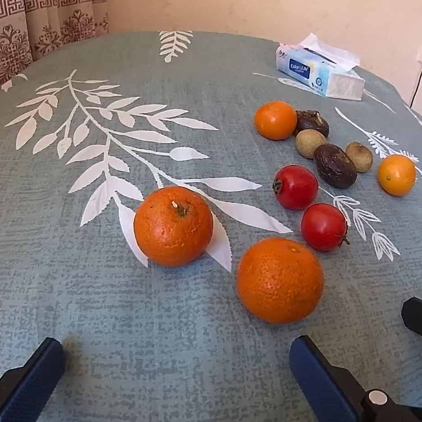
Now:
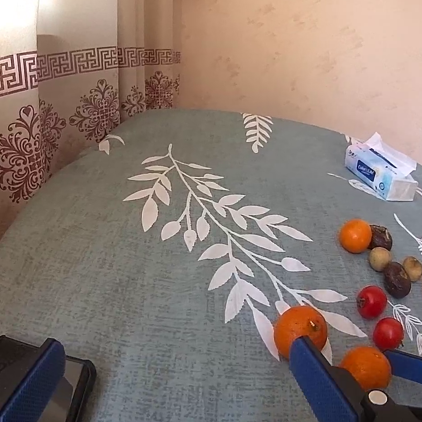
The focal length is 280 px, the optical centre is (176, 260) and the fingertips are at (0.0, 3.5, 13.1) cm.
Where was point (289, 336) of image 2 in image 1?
[144, 225]
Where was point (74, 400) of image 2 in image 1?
out of view
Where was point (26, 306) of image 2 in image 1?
out of view
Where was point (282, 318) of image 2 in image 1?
[142, 205]
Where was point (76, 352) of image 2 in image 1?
out of view
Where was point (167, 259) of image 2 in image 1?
[33, 170]
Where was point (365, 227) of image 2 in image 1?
[286, 108]
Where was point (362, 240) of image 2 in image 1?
[285, 124]
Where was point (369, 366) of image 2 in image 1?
[282, 264]
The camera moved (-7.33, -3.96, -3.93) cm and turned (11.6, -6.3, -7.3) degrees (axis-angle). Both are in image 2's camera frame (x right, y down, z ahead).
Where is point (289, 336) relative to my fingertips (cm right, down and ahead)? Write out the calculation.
In image 1: (144, 225)
Lens distortion: too large to triangulate
Depth by eye ≈ 16.6 cm
Right of the camera ≈ 7.3 cm
Down from the camera ≈ 4.9 cm
Offset = (right, down, depth) - fingertips = (7.3, 4.9, 16.6) - (0.0, 3.5, 13.1) = (7.3, 1.4, 3.5) cm
Between the fingers? no
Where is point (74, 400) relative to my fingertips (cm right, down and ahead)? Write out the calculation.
In image 1: out of view, so can't triangulate
Depth by eye ≈ 13.8 cm
Right of the camera ≈ -5.8 cm
Down from the camera ≈ 8.1 cm
Offset = (right, down, depth) - fingertips = (-5.8, 8.1, 13.8) - (0.0, 3.5, 13.1) = (-5.8, 4.6, 0.7) cm
Between the fingers? no
